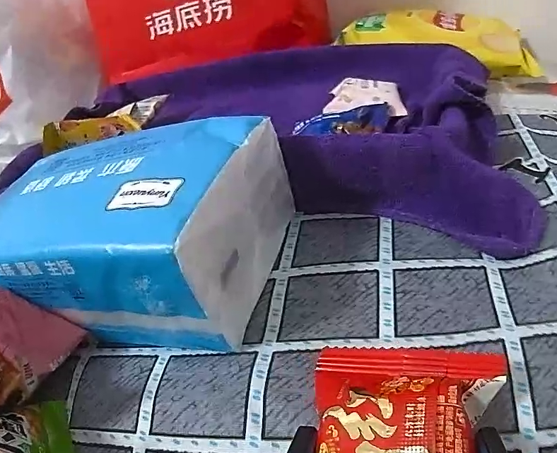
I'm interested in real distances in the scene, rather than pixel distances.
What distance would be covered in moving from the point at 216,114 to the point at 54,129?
14.0 centimetres

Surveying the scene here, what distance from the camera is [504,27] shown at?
365mm

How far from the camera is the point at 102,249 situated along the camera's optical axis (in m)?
0.132

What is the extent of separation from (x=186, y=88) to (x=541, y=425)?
405 mm

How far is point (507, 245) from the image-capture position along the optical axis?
0.518 feet

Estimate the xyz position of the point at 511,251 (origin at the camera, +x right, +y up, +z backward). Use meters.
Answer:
(0.092, -0.007, -0.157)

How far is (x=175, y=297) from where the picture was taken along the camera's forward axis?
0.134 metres

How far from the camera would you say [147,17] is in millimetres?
394

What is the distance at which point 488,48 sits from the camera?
33.4 cm

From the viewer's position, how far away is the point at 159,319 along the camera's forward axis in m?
0.146

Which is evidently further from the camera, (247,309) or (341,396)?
(247,309)

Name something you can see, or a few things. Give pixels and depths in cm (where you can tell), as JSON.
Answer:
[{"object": "blue plastic-wrapped tissue pack", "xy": [120, 229], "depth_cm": 13.4}, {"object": "pink snack pouch", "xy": [0, 334]}]

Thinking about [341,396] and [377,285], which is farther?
[377,285]

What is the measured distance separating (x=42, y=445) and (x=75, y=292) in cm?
5.6

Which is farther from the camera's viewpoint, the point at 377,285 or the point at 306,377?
the point at 377,285

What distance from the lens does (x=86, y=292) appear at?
14.9 centimetres

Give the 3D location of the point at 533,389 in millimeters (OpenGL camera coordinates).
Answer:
(77, -48, -109)

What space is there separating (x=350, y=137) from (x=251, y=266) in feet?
0.228
